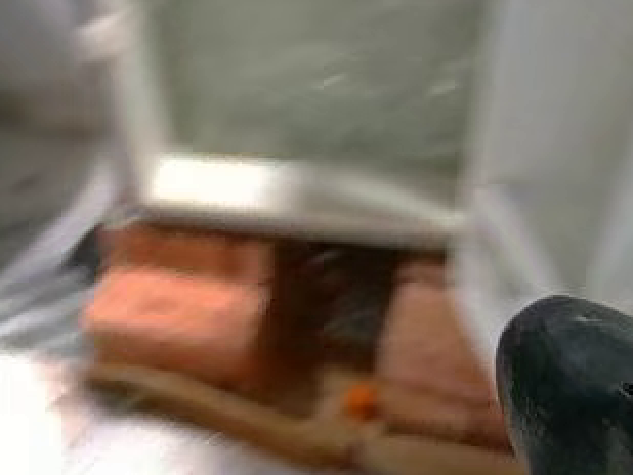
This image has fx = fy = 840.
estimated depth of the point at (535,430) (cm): 9.3
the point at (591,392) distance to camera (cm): 8.1
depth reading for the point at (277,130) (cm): 91.1
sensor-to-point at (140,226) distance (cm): 93.2
